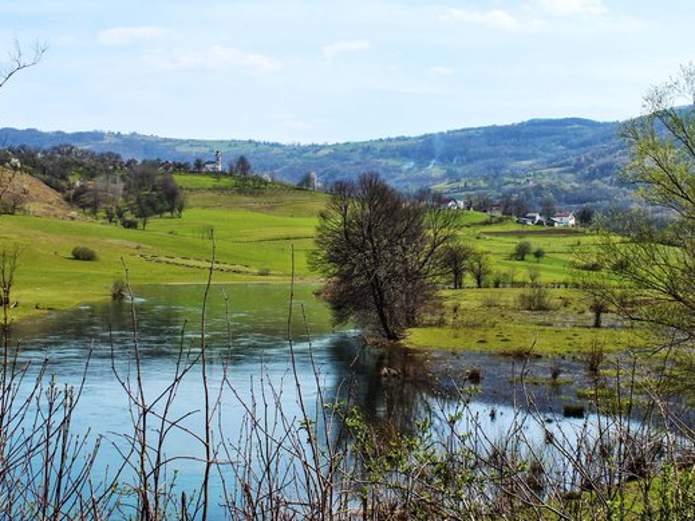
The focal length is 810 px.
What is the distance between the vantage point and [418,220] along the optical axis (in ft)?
170

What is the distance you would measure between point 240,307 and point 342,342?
15.9m

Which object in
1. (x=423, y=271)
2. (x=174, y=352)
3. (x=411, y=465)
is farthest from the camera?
(x=423, y=271)

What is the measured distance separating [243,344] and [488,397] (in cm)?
1587

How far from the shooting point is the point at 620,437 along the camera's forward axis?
5.53 meters

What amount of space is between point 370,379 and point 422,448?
29.6 meters

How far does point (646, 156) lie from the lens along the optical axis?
22.3m

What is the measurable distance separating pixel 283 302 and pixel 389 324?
21450 mm

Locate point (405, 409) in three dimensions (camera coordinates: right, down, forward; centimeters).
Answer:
(208, 541, 2983)

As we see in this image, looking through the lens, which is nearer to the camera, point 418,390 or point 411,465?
point 411,465

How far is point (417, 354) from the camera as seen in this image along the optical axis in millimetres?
42576

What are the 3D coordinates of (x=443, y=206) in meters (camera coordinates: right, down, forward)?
(7.36, -4.10, 62.37)

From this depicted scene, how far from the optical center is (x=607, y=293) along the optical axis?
2248 centimetres

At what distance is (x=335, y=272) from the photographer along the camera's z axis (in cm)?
4708

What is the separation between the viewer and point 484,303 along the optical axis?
66479mm

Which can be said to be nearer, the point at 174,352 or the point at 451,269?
the point at 174,352

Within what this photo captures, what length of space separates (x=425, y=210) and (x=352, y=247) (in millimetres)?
11303

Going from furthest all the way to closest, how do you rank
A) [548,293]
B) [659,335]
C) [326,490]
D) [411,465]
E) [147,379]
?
[548,293], [147,379], [659,335], [411,465], [326,490]

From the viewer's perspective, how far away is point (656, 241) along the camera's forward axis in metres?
22.2

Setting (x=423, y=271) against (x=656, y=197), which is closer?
(x=656, y=197)

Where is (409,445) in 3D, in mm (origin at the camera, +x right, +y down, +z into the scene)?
(473, 1424, 6331)

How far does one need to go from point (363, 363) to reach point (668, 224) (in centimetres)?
2016

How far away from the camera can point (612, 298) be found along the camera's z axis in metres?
22.5
